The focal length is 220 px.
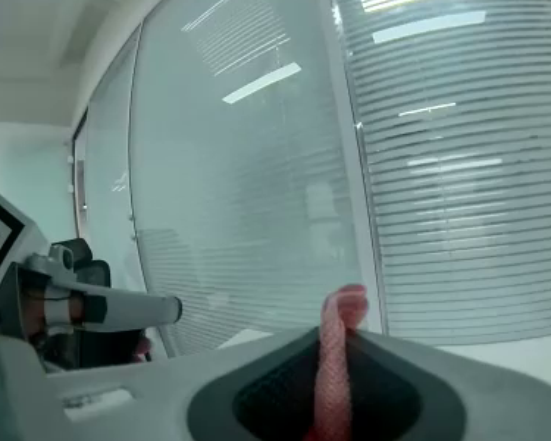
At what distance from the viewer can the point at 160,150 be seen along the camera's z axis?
892mm

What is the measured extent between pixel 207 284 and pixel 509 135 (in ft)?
3.114

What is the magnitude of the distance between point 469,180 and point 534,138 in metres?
0.163

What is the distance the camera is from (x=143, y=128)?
0.988 meters

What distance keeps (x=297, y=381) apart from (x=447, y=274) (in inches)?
17.24

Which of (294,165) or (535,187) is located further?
(294,165)

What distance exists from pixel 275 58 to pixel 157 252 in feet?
2.965

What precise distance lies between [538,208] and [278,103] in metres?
0.638

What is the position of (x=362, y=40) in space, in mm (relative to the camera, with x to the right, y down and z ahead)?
(175, -416, 393)

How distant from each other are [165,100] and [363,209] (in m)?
0.916

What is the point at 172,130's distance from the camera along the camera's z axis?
2.725 feet

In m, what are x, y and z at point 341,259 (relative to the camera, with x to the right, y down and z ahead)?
(0.149, 0.091, 0.489)

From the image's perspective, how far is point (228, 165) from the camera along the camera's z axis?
663mm

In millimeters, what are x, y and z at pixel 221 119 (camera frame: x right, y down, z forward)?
(-177, -307, 664)

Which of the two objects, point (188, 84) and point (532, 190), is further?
point (188, 84)

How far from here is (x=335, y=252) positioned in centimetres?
49.5

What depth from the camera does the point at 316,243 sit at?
20.56 inches

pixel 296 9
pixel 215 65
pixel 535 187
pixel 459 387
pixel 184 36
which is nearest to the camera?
pixel 459 387

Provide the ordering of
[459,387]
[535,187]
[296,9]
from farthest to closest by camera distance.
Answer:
[296,9], [535,187], [459,387]

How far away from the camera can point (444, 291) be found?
36.0cm

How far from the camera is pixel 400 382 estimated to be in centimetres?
5.4

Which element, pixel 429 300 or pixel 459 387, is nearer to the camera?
pixel 459 387

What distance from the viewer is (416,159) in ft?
1.205
